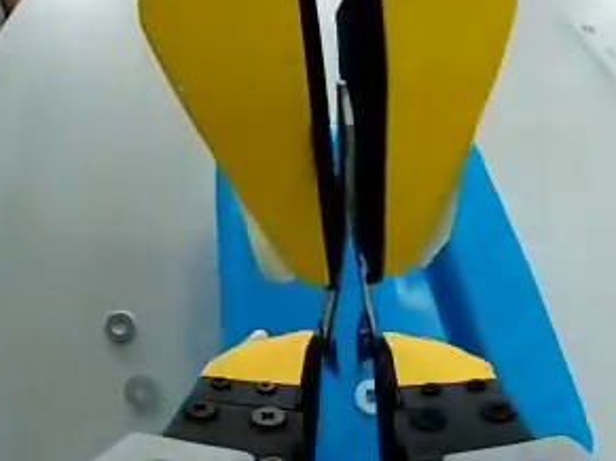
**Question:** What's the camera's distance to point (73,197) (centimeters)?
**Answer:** approx. 23.9 centimeters

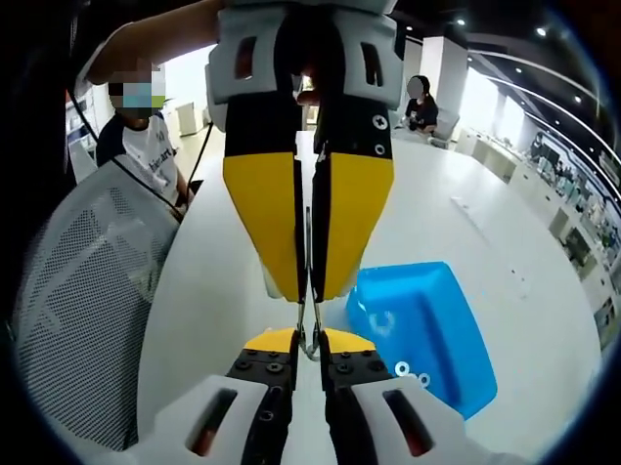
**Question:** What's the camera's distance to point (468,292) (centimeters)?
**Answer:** approx. 22.6 centimeters

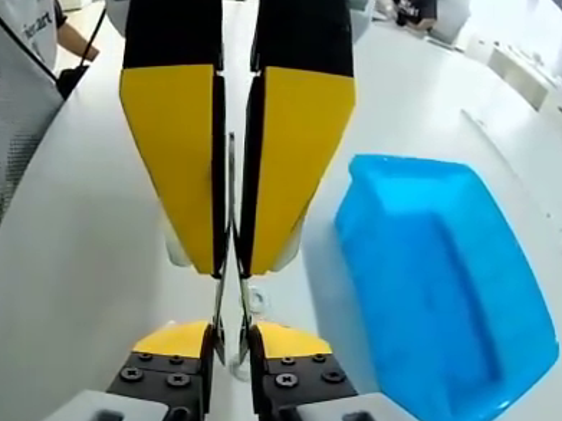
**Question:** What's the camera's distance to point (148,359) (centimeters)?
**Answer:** approx. 7.3 centimeters

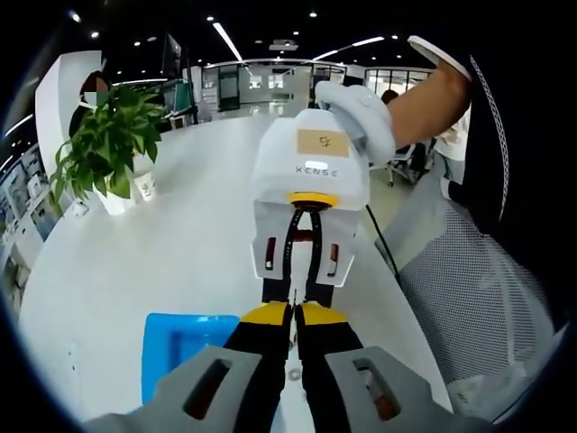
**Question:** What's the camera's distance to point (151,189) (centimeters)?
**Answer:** approx. 42.3 centimeters

